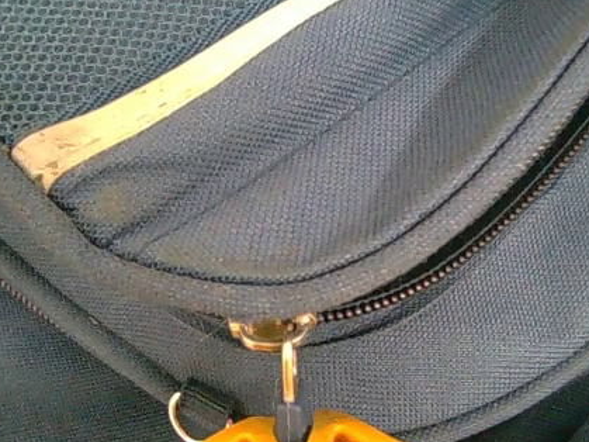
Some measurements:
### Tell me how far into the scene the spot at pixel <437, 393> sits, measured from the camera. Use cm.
10.6cm

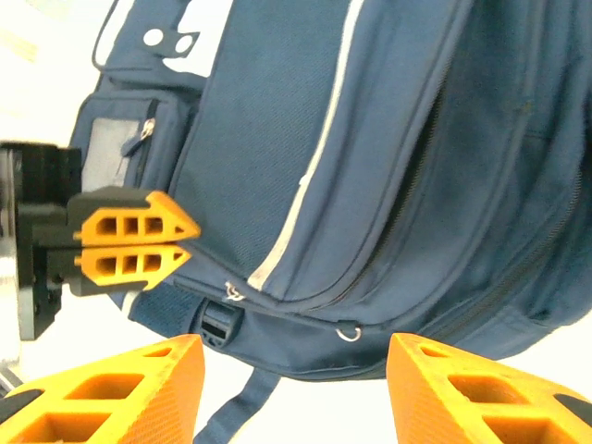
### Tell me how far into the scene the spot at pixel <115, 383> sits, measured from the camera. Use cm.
7.3cm

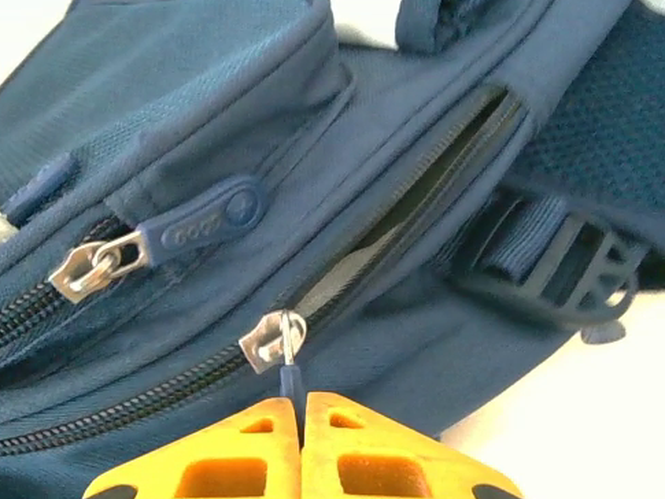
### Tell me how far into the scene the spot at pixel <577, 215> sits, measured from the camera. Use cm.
17.1cm

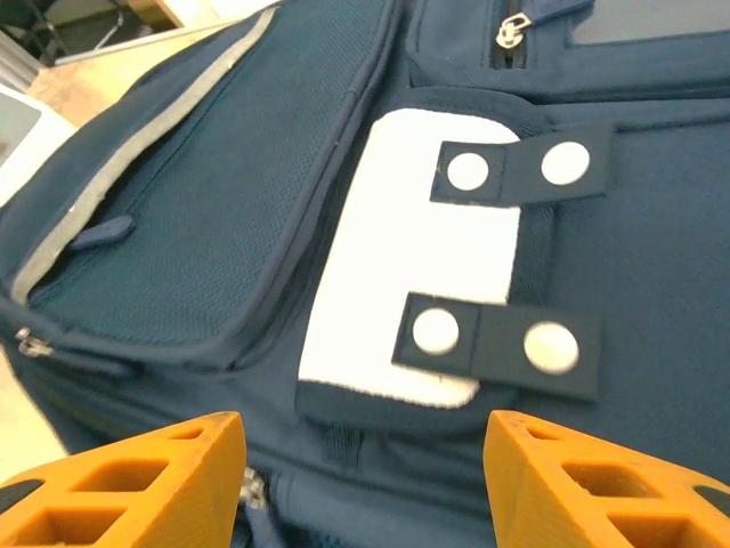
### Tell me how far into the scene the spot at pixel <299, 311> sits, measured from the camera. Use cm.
16.5cm

